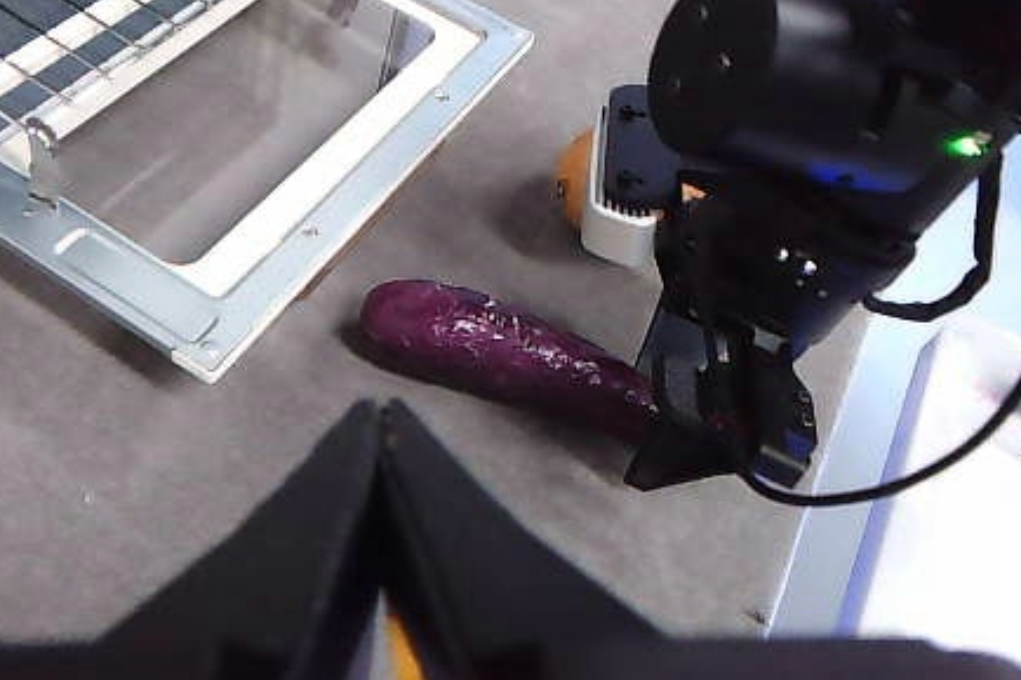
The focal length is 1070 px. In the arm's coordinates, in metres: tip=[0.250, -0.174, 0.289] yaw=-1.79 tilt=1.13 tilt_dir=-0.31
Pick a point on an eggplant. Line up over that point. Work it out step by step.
Eggplant: pixel (457, 337)
Where the gripper would land: below the image
Offset right in the image ≈ 0.079 m
Offset up in the image ≈ 0.216 m
Image right, in the arm's axes = (cos(yaw), sin(yaw)) = (cos(-1.79), sin(-1.79)) = (-0.217, -0.976)
Image up, in the arm's axes = (-sin(yaw), cos(yaw)) = (0.976, -0.217)
Move = offset right · image right + offset up · image up = 0.079 · (-0.217, -0.976) + 0.216 · (0.976, -0.217) = (0.194, -0.124) m
New position = tip + move = (0.250, -0.174) + (0.194, -0.124) = (0.444, -0.298) m
Distance to move = √(0.194² + (-0.124)²) = 0.230 m
Lined up to begin with (within 0.02 m)? 0.230 ≥ 0.02, so no
